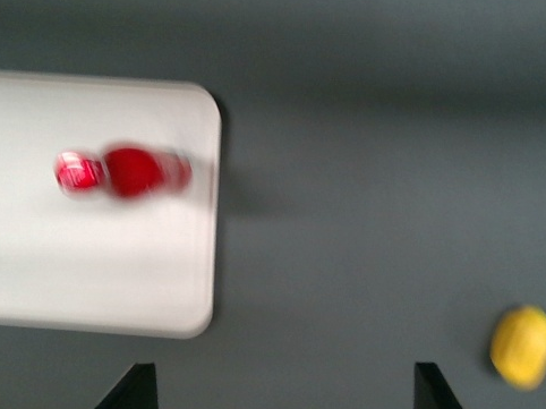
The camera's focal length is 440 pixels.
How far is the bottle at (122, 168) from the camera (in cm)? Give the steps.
Real span ~ 4.4 cm
Edges: (122, 144), (122, 197)
Span in the image = 197 - 144 = 53 px
Depth = focal length * real span / span in the image = 440 * 4.4 / 53 = 36.5 cm
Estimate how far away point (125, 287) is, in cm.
48.2
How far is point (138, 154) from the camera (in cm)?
36.6
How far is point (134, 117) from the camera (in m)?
0.46
